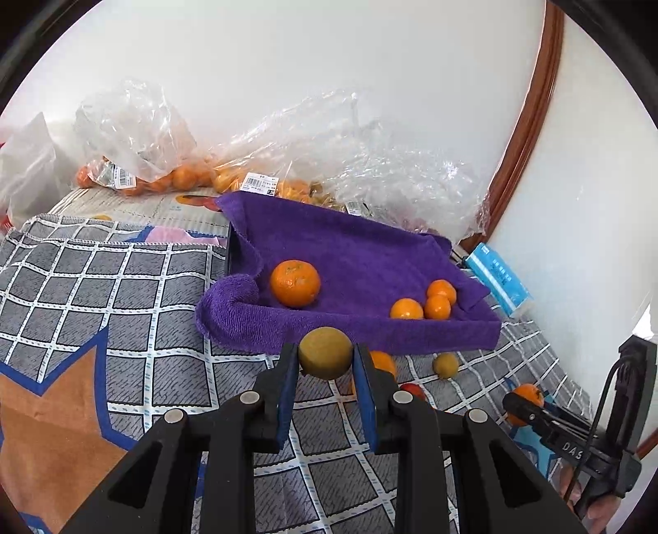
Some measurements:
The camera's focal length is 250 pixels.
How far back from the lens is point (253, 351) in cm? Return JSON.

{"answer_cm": 16.2}

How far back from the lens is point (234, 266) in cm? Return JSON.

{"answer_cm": 20.4}

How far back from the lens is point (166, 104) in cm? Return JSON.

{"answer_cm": 17.4}

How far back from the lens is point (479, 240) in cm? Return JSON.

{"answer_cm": 66.7}

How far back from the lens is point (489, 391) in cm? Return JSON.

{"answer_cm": 21.1}

